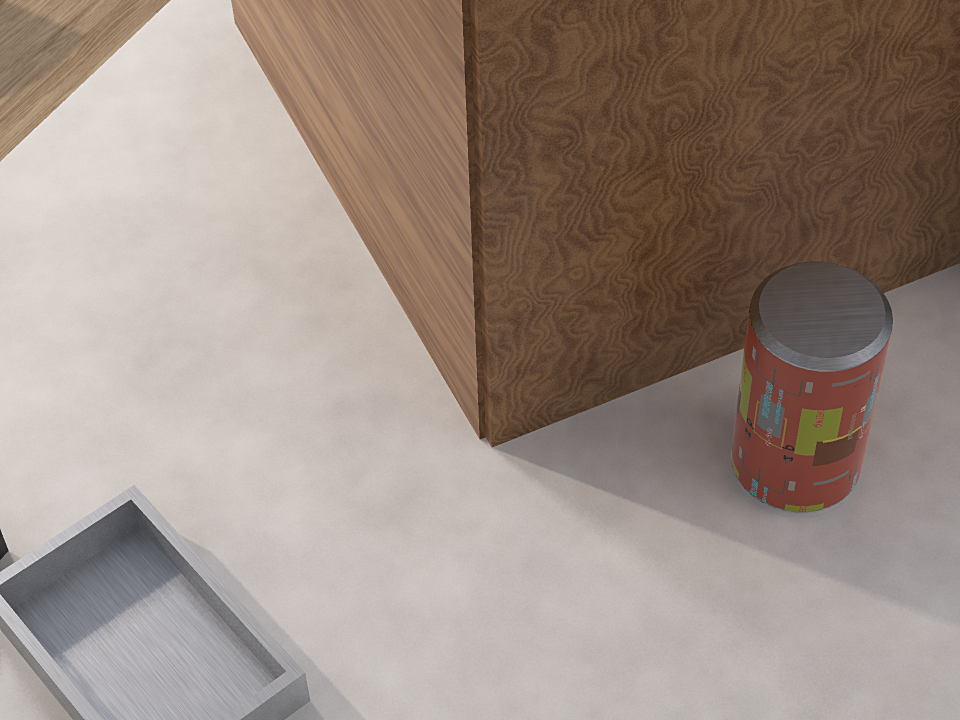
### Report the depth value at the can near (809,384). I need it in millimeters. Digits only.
893

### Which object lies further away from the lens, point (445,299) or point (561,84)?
point (445,299)

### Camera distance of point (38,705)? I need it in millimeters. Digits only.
919

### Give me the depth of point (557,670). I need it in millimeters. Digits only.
924

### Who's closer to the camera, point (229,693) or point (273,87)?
point (229,693)

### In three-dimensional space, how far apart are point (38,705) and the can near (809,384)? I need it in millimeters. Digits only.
391

